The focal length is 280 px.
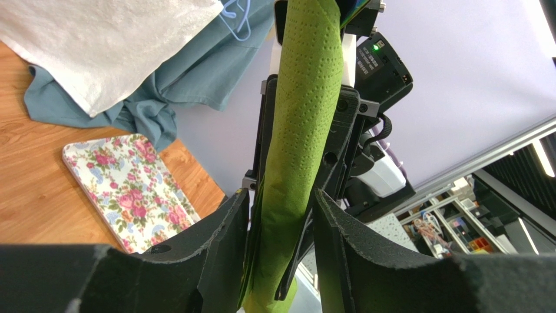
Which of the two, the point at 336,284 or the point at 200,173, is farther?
the point at 200,173

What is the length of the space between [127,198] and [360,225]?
564 millimetres

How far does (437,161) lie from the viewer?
0.831 metres

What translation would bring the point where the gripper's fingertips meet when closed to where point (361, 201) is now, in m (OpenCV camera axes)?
(0.151, 0.062, 0.387)

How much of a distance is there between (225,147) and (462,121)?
679 millimetres

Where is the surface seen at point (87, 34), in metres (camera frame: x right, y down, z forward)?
(-0.361, -0.231, 0.519)

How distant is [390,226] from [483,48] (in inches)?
81.50

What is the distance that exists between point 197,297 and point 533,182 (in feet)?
16.782

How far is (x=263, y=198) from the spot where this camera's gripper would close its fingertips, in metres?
0.020

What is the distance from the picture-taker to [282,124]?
0.373 feet

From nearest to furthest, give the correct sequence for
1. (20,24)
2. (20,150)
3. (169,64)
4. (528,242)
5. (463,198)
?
(20,150) < (20,24) < (169,64) < (528,242) < (463,198)

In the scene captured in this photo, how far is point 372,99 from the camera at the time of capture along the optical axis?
247 millimetres

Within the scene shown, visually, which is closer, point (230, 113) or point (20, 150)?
point (20, 150)

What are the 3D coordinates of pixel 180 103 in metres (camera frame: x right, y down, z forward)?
(-0.256, -0.140, 0.707)

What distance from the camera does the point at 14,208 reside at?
0.387 meters

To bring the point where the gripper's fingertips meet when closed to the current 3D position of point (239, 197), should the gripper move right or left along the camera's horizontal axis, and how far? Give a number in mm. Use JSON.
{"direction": "left", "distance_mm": 18}

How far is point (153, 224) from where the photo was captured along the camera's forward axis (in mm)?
569

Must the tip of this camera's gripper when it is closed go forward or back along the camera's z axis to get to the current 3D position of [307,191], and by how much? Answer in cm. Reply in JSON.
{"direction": "back", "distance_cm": 2.5}

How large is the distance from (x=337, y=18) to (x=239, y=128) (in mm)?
738

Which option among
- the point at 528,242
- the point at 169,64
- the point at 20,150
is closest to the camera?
the point at 20,150

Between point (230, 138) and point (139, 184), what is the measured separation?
11.97 inches

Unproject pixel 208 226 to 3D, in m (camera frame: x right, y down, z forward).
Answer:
(-0.024, 0.022, 0.092)

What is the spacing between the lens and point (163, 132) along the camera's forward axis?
727 mm

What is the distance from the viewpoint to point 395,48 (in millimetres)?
725

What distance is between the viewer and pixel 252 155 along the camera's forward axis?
2.800ft

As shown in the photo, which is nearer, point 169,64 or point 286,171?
point 286,171

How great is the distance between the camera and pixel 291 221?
0.129 m
